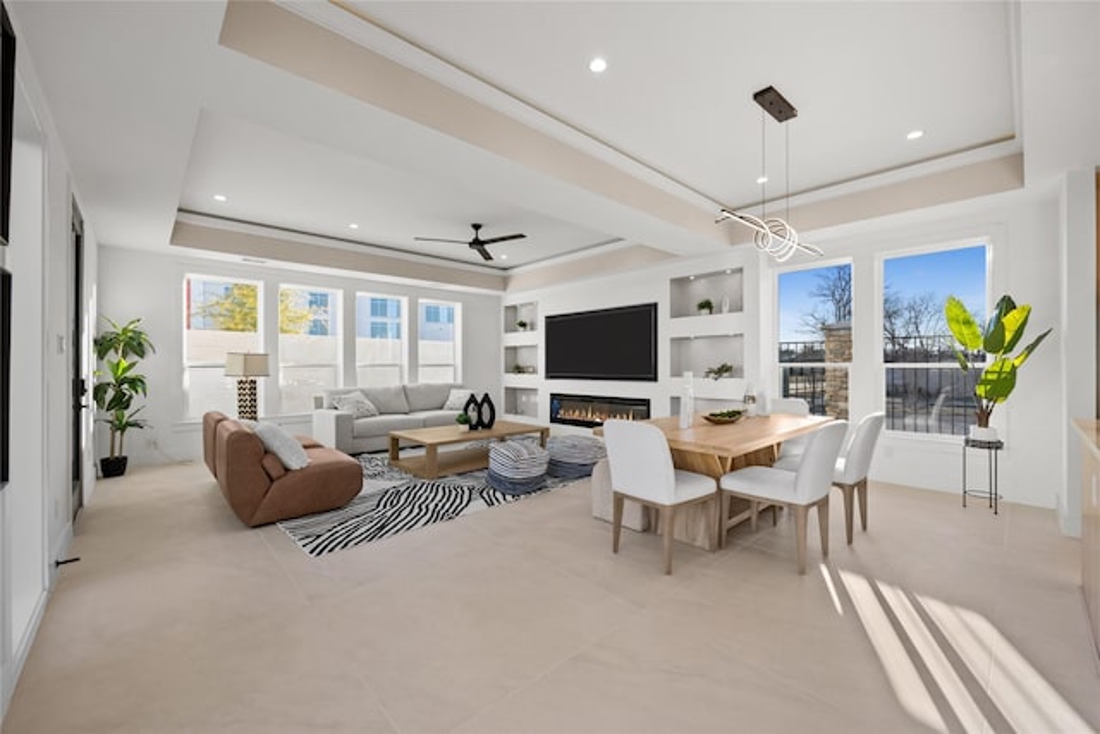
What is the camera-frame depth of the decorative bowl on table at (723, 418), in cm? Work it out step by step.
Edge pixels: (704, 418), (744, 414)
Real span across the view ≈ 28.7 cm
Span in pixels = sqrt((744 - 704)^2 + (418 - 414)^2) = 40 px
Focal length ≈ 510 px
Distance from the camera = focal length * real span / span in pixels = 510 * 28.7 / 40 = 365.9 cm
